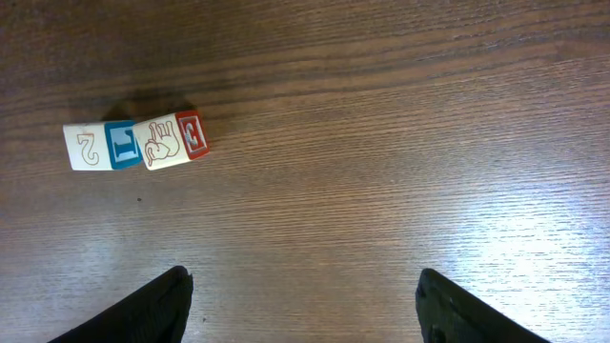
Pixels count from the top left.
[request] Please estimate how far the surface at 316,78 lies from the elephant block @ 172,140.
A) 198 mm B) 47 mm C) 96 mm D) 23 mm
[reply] C
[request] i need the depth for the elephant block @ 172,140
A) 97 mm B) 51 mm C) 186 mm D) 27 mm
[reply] C
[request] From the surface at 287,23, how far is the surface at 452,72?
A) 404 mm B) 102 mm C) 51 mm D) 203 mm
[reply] B
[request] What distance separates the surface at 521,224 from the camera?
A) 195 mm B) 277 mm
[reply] A
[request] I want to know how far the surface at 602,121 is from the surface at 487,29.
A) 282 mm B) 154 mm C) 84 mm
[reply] C
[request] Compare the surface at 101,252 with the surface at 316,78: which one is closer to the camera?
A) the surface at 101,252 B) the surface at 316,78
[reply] B
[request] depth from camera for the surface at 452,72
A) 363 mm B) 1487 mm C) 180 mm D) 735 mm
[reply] C
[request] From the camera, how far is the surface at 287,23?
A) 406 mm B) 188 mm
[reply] B
